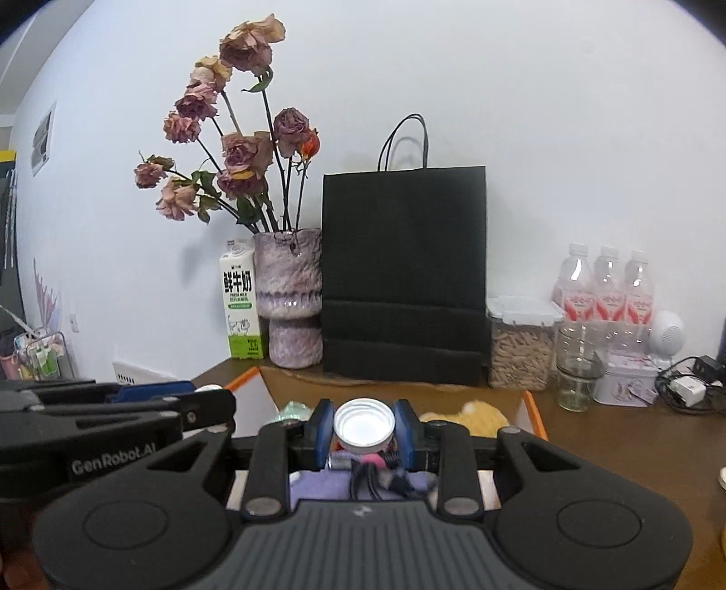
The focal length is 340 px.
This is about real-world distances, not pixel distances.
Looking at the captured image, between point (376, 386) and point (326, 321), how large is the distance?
197 millimetres

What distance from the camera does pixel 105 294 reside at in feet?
3.157

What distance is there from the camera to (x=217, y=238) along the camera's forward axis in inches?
28.39

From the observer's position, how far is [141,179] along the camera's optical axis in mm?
490

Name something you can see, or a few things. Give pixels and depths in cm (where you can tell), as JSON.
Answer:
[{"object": "water bottles", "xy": [604, 286]}, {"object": "yellow plush toy", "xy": [476, 420], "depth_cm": 30.8}, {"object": "orange cardboard box", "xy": [533, 415], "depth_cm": 28.6}, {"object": "dark coiled cable", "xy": [370, 483]}, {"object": "counter", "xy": [635, 435], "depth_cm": 32.0}]

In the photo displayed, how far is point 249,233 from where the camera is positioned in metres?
0.688

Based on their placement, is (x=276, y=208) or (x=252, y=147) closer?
(x=252, y=147)

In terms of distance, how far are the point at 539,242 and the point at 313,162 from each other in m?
0.441

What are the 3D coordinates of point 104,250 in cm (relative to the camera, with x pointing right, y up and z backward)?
(-91.5, 27.1, -90.6)

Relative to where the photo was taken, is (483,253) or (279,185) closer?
(483,253)

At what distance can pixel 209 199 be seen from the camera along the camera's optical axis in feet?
1.666

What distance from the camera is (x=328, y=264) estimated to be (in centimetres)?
52.2

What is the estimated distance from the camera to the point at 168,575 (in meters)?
0.033

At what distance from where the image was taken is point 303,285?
0.551 m

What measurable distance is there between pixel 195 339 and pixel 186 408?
0.817 meters

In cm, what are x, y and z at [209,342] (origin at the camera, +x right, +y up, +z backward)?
(-40.1, -3.9, -81.6)

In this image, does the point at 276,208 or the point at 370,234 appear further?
the point at 276,208
